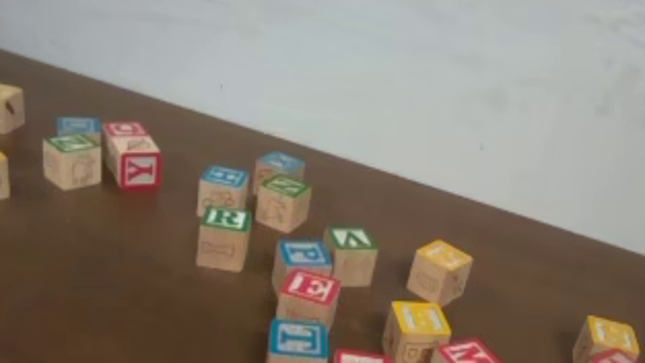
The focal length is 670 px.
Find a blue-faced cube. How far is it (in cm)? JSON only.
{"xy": [223, 182], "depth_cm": 48.8}
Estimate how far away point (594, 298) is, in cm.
52.3
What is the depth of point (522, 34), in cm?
56.4
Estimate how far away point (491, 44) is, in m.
0.57
